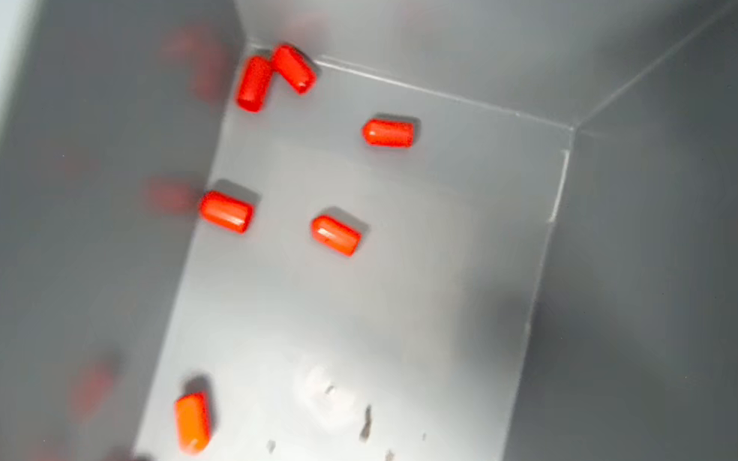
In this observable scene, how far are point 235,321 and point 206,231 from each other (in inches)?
1.33

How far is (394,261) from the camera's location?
0.616 ft

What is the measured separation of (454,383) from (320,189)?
8.2cm

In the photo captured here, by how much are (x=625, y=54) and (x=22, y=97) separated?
0.496 feet

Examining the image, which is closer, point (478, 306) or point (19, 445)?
point (19, 445)

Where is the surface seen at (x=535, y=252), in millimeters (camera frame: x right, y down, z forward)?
(59, 9, 193)

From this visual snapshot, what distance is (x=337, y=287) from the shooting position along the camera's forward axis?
184 mm

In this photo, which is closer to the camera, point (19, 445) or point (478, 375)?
point (19, 445)

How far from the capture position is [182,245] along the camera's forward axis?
17.3 cm

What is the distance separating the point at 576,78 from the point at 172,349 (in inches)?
6.37

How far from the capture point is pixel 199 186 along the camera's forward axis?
0.584 feet

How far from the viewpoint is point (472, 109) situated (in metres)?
0.200

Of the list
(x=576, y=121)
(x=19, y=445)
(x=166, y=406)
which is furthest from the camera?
(x=576, y=121)

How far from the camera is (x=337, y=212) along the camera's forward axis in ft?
0.621

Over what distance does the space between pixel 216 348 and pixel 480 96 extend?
0.130 meters

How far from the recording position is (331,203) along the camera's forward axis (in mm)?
189

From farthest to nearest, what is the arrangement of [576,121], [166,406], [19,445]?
1. [576,121]
2. [166,406]
3. [19,445]

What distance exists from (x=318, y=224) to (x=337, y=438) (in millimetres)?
72

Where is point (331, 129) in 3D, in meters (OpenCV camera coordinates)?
(-0.015, -0.035, 0.195)

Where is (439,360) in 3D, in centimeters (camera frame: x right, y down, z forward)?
(2.4, 4.4, 18.3)

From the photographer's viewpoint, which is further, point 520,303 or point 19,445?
point 520,303

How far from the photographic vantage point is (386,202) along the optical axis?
191mm

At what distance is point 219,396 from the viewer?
17.4cm
